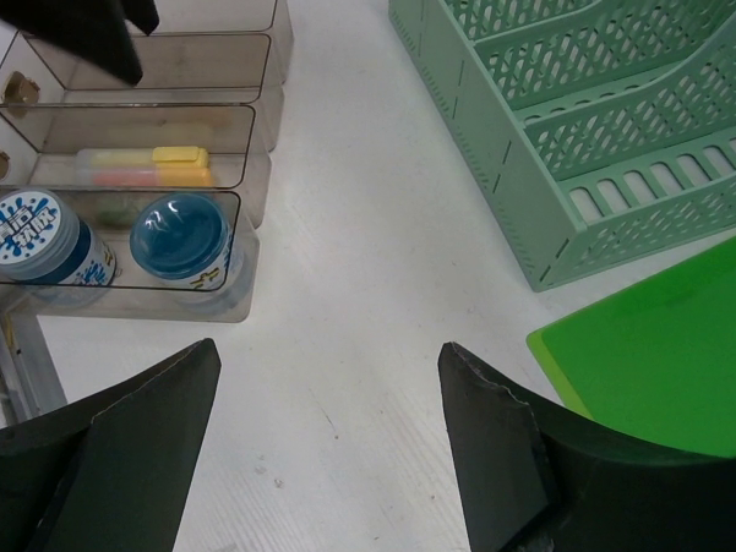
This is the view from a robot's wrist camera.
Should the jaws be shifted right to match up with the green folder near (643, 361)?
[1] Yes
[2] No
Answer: 1
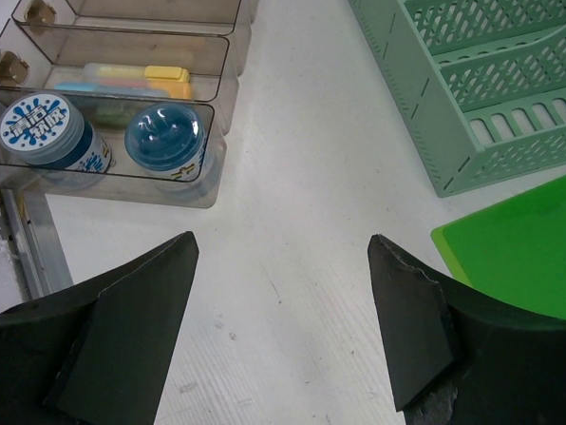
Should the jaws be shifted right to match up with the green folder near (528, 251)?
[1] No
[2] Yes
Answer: 2
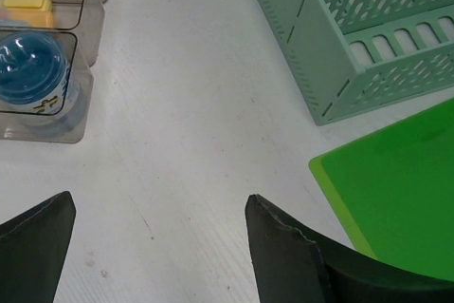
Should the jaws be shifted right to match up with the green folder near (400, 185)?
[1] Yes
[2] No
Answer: 1
